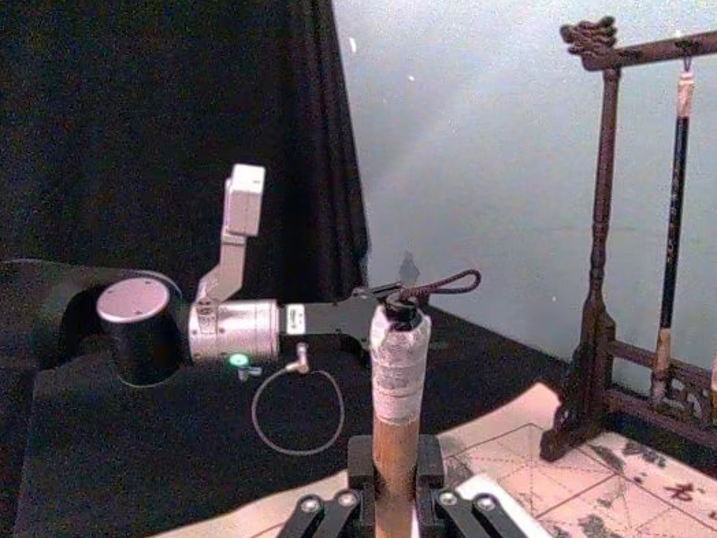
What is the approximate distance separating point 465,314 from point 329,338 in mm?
412

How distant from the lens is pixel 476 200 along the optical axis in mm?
784

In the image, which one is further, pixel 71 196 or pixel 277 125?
pixel 277 125

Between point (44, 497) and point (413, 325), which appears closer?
point (413, 325)

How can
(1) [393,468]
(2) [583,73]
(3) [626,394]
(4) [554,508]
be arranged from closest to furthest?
(1) [393,468]
(4) [554,508]
(3) [626,394]
(2) [583,73]

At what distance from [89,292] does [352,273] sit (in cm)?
68.3

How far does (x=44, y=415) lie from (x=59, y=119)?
19.52 inches

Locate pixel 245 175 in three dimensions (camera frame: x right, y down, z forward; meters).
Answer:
(-0.084, -0.069, 0.404)

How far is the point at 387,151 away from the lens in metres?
0.98

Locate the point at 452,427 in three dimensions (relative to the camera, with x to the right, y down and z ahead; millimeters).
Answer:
(97, 164, 550)

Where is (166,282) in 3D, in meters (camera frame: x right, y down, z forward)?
(-0.176, 0.013, 0.497)

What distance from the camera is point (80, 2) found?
88.0 cm

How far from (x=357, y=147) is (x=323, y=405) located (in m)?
0.60

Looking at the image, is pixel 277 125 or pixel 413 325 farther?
pixel 277 125

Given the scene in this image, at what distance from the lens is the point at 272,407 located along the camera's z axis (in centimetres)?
63.0

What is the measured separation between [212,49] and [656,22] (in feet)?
2.43

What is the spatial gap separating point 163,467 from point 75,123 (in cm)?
64.0

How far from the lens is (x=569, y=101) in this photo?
0.61 metres

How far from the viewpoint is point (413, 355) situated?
0.12 m

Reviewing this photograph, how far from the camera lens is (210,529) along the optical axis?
16.95 inches

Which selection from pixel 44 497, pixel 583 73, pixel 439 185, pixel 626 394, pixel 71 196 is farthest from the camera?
pixel 71 196

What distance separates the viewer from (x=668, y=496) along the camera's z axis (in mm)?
420

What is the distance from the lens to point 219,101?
1.00 m
